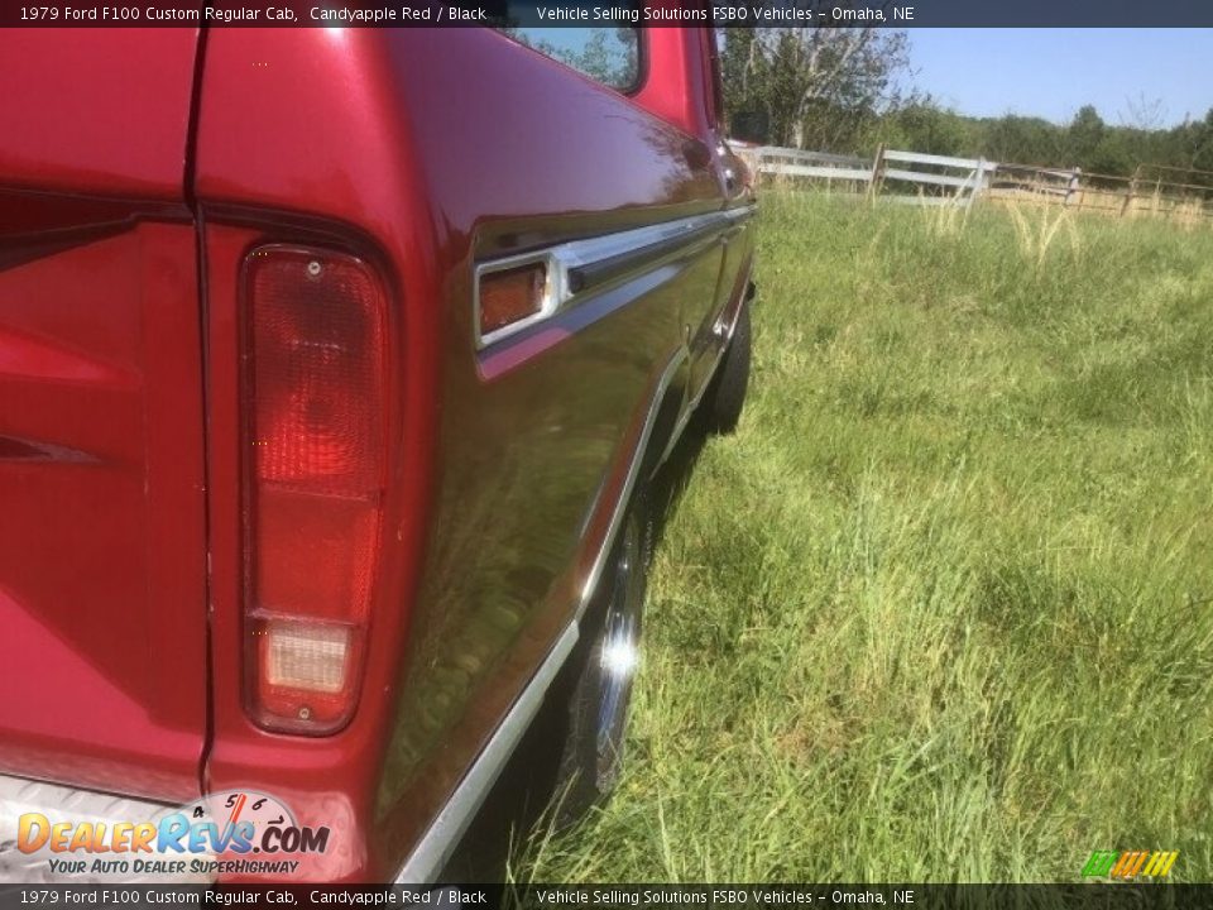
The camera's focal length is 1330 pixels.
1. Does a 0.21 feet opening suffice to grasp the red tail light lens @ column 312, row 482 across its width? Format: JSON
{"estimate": false}
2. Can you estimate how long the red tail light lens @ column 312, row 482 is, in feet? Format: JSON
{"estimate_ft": 1.3}
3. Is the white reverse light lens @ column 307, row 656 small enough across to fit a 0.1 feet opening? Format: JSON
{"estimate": false}
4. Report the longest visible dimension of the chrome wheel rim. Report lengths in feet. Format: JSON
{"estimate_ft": 1.4}
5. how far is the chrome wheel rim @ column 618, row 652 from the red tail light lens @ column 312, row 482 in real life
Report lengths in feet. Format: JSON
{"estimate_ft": 3.4}
